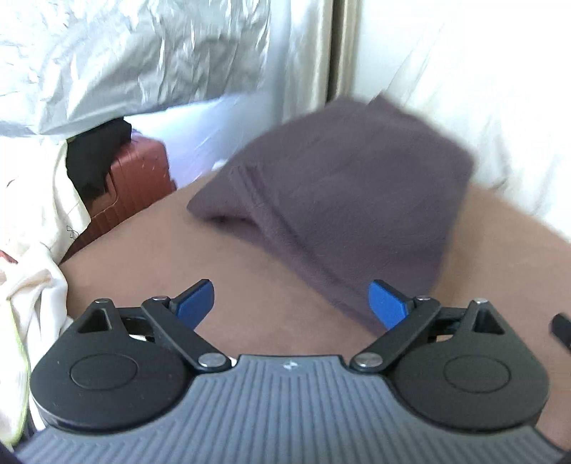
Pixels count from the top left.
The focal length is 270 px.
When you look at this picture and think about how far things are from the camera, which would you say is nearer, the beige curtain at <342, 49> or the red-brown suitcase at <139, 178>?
red-brown suitcase
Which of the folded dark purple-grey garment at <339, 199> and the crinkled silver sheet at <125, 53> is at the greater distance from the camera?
crinkled silver sheet
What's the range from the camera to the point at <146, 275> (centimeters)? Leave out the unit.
27.7
